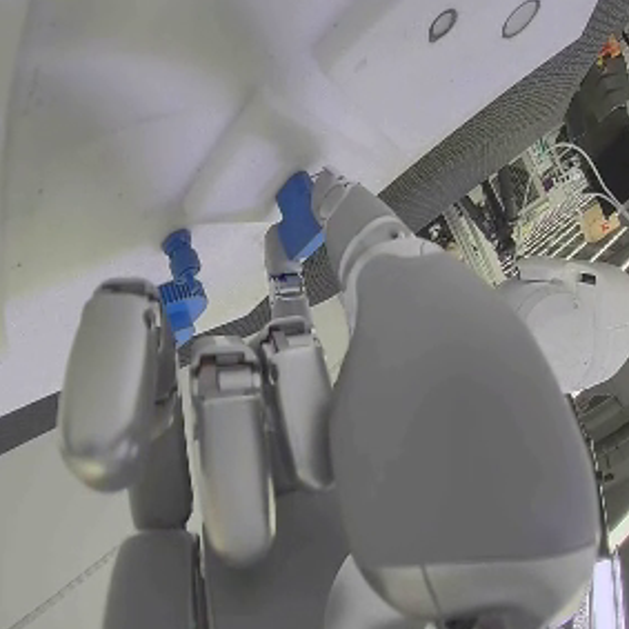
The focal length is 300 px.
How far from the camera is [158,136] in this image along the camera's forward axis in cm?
7.8

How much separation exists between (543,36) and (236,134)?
0.180m

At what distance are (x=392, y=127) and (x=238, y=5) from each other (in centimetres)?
10.8

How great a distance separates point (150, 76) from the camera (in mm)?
60

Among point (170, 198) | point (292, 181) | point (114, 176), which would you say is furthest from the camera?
point (292, 181)

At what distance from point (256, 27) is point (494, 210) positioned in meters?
0.764

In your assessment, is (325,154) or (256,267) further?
(256,267)

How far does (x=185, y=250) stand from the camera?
0.130 m

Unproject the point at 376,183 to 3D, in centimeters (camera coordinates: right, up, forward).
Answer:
(4.5, 7.7, 21.0)

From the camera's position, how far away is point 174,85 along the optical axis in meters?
0.067

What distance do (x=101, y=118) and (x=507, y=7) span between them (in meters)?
0.149

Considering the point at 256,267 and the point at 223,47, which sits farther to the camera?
the point at 256,267

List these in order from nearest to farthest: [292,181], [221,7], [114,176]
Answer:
1. [221,7]
2. [114,176]
3. [292,181]

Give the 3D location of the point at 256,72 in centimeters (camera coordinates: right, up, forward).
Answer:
(-1.9, 5.7, 7.8)

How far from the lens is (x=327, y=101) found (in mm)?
104

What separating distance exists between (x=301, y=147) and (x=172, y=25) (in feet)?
0.255

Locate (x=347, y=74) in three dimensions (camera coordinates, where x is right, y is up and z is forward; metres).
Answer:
(0.010, 0.067, 0.091)

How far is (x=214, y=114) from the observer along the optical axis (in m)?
0.084

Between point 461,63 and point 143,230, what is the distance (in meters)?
0.153

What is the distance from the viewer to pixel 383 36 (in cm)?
8.1

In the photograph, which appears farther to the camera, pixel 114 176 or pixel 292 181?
pixel 292 181

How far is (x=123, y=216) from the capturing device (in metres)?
0.096

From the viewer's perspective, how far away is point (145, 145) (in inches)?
3.06
